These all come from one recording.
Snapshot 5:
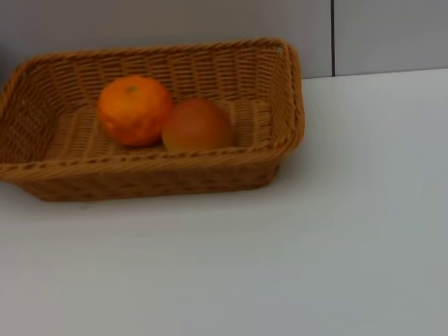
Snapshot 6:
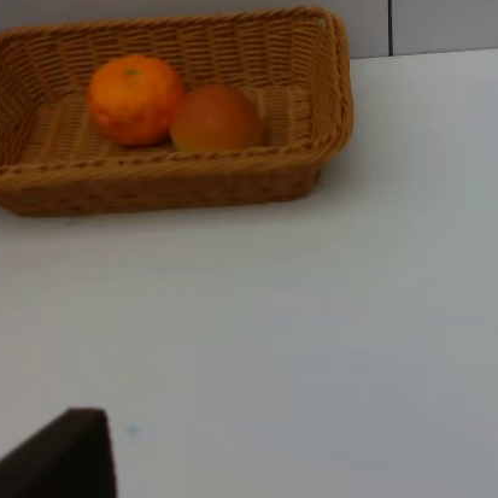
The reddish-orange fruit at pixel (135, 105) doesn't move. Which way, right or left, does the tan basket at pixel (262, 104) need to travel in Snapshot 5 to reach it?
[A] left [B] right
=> A
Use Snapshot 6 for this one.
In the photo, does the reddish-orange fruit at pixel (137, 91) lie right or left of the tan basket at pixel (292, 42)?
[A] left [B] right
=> A
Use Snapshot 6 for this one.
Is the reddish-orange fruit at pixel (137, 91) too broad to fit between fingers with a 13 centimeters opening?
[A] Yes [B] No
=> B
